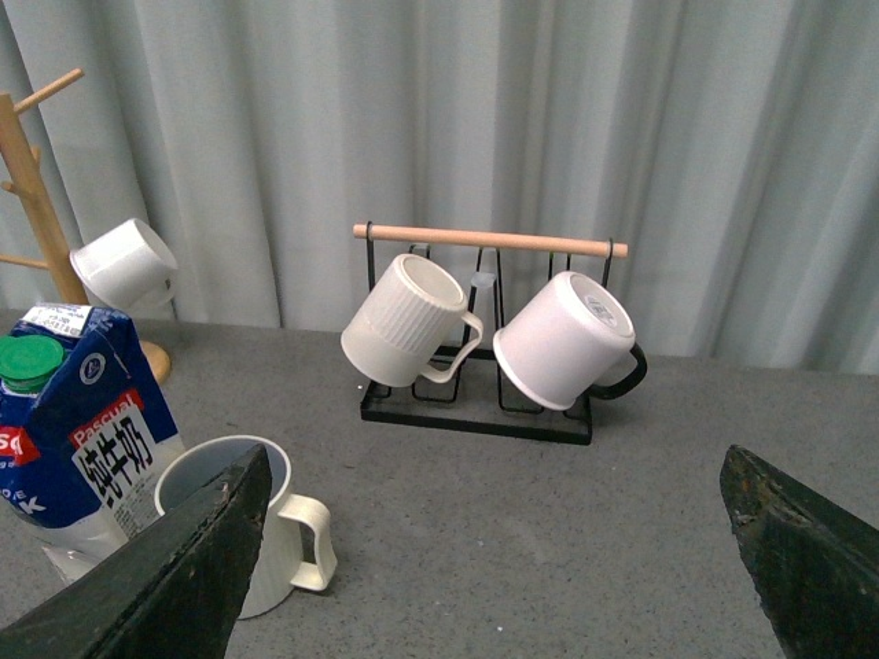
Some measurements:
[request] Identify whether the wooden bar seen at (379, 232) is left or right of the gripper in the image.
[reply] left
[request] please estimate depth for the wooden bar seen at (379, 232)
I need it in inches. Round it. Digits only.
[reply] 20
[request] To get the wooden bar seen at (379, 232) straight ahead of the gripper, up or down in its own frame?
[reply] down
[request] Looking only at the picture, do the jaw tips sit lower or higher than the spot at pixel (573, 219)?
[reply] lower
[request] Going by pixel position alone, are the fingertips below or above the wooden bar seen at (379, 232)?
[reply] below
